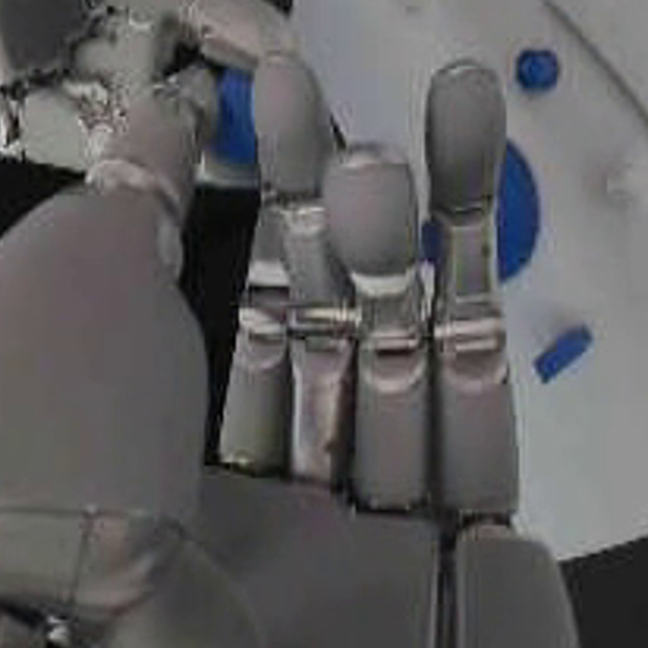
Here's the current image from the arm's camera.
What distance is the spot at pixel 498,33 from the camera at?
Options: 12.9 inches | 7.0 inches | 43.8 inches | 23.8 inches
7.0 inches
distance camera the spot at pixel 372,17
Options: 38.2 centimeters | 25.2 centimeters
25.2 centimeters
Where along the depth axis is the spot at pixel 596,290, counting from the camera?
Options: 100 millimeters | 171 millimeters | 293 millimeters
171 millimeters
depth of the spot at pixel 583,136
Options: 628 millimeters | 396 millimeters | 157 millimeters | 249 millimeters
157 millimeters
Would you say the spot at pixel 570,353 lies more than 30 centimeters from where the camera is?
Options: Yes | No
No
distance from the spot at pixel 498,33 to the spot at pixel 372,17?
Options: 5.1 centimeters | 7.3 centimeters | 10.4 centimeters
10.4 centimeters
